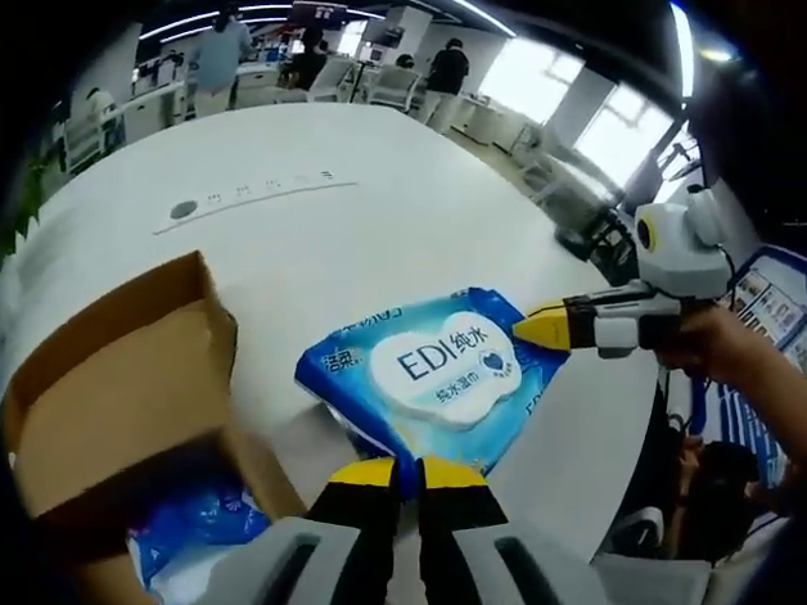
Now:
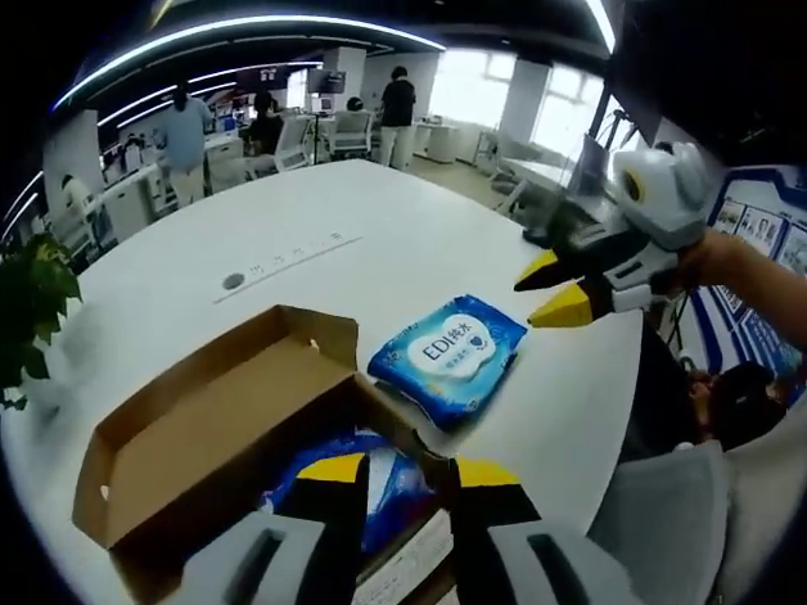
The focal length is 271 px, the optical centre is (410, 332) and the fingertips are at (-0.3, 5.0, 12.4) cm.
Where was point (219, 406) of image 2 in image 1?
[112, 383]
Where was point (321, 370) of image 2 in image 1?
[200, 379]
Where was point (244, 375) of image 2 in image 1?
[142, 344]
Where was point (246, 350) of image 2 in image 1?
[153, 307]
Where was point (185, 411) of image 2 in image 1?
[84, 378]
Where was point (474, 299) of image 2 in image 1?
[498, 297]
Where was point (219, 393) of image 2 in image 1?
[114, 364]
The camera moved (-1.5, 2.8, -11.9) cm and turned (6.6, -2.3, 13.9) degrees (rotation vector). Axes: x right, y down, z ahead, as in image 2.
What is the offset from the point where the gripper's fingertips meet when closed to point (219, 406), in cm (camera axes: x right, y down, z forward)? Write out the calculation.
In image 1: (112, 383)
Lens distortion: too large to triangulate
Depth by eye ≈ 19.5 cm
Right of the camera ≈ -17.4 cm
Down from the camera ≈ 6.8 cm
From the fingertips = (right, down, depth) − fingertips = (-17.4, 6.8, 19.5) − (-0.3, 5.0, 12.4) = (-17.1, 1.8, 7.1) cm
Is that point where the fingertips would close? no
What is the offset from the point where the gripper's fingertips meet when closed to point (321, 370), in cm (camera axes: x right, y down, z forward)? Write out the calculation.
In image 1: (200, 379)
Lens distortion: too large to triangulate
Depth by eye ≈ 21.1 cm
Right of the camera ≈ -7.2 cm
Down from the camera ≈ 3.1 cm
From the fingertips = (right, down, depth) − fingertips = (-7.2, 3.1, 21.1) − (-0.3, 5.0, 12.4) = (-6.9, -1.9, 8.7) cm
Is that point where the fingertips would close? no
